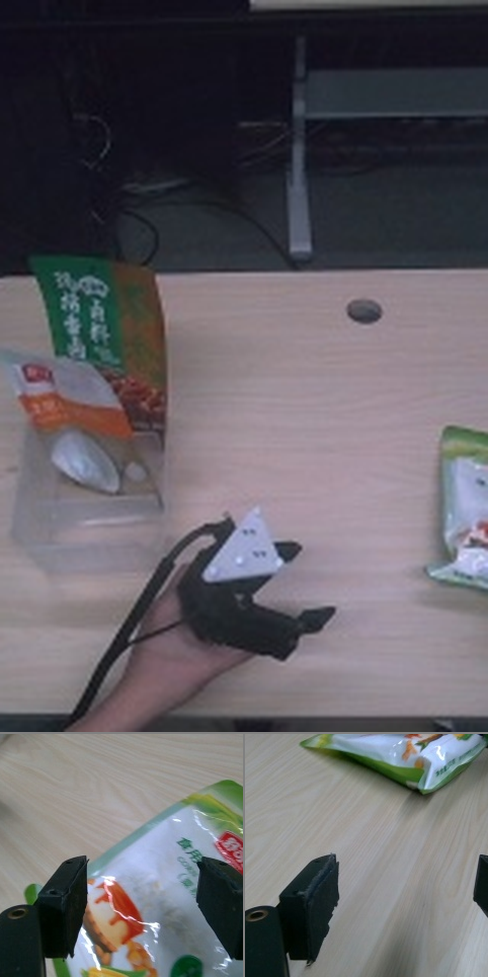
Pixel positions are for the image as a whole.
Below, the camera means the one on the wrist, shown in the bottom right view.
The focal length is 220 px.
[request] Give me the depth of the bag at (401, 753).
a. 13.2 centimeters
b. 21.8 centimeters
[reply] b
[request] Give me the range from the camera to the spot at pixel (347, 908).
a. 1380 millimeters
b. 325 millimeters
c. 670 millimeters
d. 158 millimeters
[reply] d
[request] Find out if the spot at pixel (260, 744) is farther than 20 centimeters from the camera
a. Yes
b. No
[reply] a
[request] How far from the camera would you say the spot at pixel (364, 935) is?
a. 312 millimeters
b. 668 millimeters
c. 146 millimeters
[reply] c
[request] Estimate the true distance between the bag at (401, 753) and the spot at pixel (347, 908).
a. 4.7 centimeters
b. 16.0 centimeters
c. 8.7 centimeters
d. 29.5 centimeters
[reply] b
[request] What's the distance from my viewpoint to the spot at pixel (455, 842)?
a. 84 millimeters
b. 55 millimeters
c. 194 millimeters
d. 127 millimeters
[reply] c
